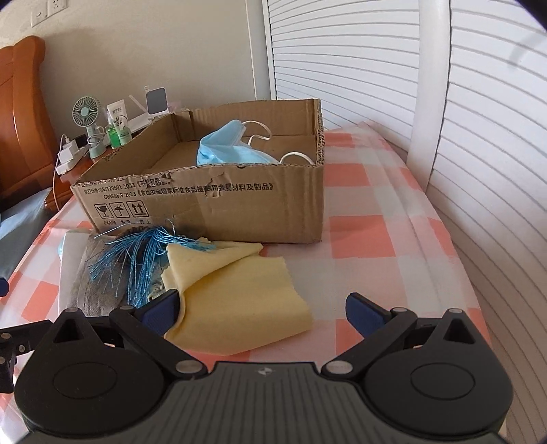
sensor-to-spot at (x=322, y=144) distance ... 0.203 meters.
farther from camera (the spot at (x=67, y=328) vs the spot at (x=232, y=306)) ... The spot at (x=232, y=306).
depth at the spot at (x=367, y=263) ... 0.198 meters.
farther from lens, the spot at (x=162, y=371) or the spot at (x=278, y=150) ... The spot at (x=278, y=150).
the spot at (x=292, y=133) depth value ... 0.391 meters.
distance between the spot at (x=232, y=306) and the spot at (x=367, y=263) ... 0.117 meters.
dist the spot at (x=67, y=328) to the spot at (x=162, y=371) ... 0.044 meters.
